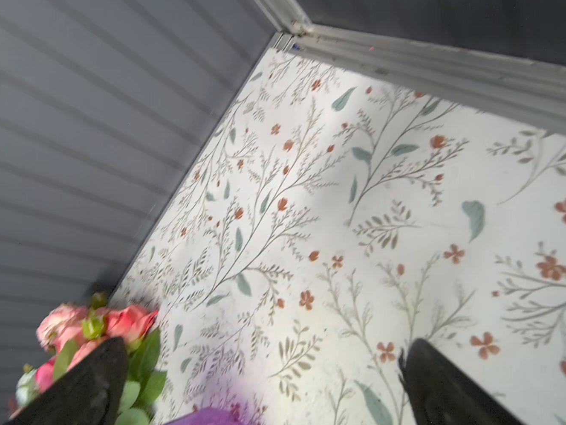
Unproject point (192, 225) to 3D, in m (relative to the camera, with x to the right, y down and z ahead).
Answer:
(-0.145, 0.018, 0.447)

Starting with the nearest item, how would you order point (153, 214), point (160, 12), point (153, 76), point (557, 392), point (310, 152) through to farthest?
point (557, 392), point (310, 152), point (160, 12), point (153, 76), point (153, 214)

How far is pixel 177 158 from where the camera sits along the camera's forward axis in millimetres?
521

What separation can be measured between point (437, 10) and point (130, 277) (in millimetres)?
578

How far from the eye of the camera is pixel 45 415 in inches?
2.50

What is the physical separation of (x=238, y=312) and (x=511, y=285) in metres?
0.25

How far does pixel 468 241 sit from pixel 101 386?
227mm

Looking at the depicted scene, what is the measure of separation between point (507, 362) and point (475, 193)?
10.3cm

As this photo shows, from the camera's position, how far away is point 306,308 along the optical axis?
279mm

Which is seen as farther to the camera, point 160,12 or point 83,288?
point 83,288

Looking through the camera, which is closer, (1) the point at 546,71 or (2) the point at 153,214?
(1) the point at 546,71

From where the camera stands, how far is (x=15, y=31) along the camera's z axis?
1.051ft

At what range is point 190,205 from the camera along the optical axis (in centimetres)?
46.7

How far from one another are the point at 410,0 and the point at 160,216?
1.593ft

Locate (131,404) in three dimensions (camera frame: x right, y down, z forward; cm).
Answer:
(-19.0, 22.1, 36.1)

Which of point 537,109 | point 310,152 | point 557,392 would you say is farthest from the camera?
point 310,152

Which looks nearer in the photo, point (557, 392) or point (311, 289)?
point (557, 392)

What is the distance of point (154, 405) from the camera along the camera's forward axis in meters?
0.37

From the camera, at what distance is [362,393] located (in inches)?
9.04

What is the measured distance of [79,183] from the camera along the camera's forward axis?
0.45m

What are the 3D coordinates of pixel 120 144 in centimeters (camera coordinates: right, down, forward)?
(-27.2, -10.6, 45.5)

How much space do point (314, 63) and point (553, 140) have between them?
26.7 centimetres

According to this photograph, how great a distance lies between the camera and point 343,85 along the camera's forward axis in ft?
1.09
